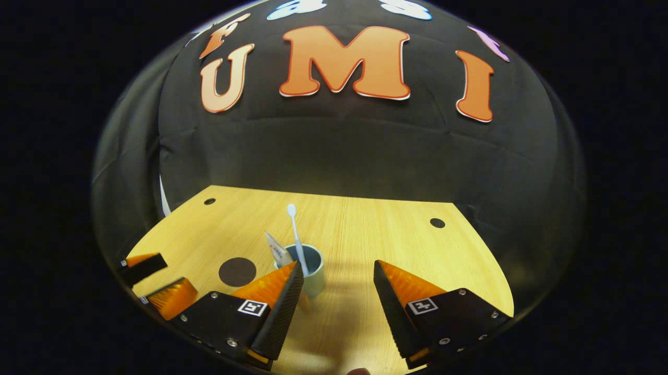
How far away does the bench at column 365, row 229 sit from the point where this was shot? Use a full sentence.
=> Looking through the camera, the bench at column 365, row 229 is about 0.429 meters away.
If I'm looking through this camera, how far away is pixel column 443, row 212? Use a full sentence.
=> Pixel column 443, row 212 appears at a camera distance of 0.487 meters.
I want to know how far pixel column 241, row 200 is from the camera. Use a full sentence.
=> Seen from the camera, pixel column 241, row 200 lies at a depth of 0.544 meters.
How much distance separates the camera from pixel column 247, row 205? Use a full sentence.
=> The distance between the lens and pixel column 247, row 205 is 0.515 meters.
